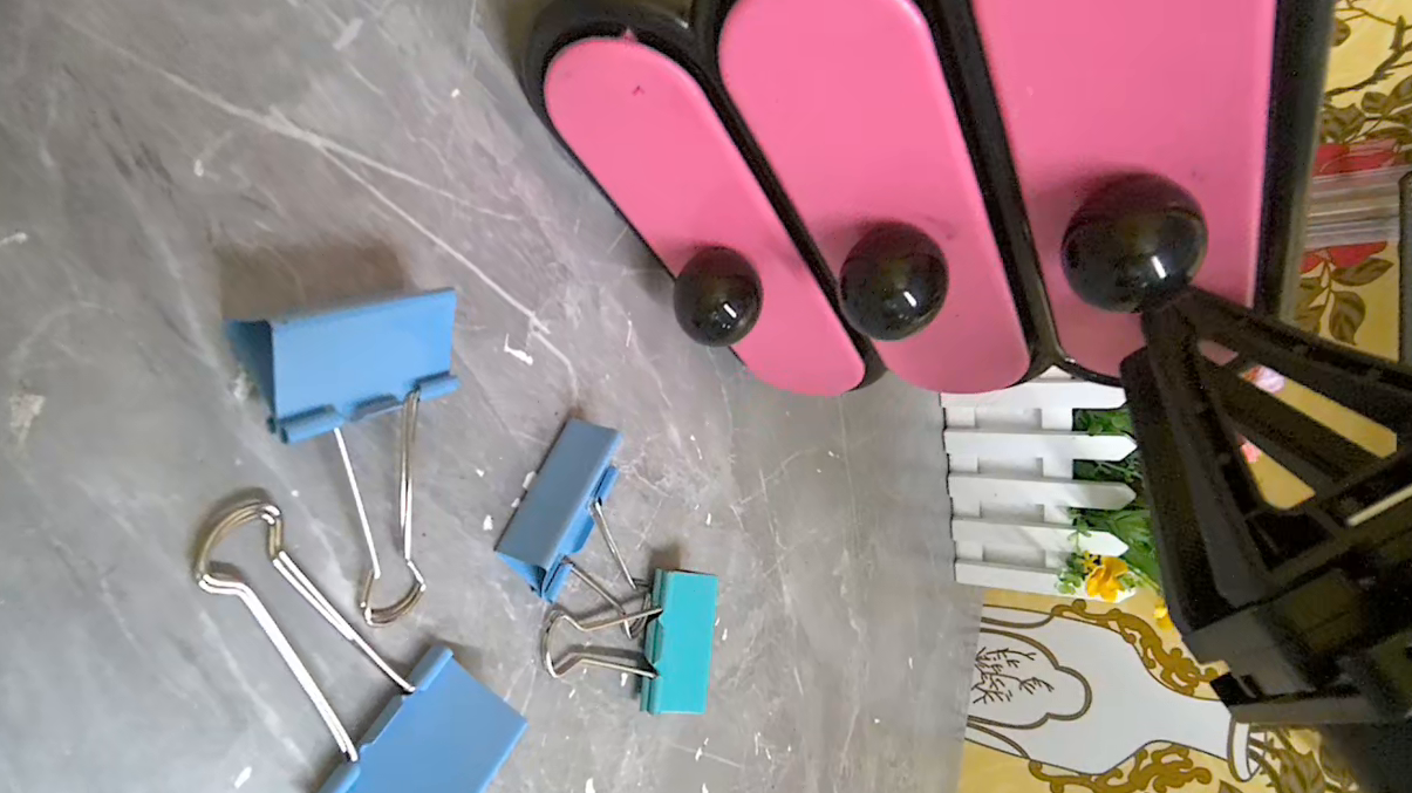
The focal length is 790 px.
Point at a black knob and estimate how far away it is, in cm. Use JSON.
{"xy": [1134, 239], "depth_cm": 19.0}
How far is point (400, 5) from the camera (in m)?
0.203
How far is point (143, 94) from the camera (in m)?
0.158
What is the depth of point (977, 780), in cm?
73.2
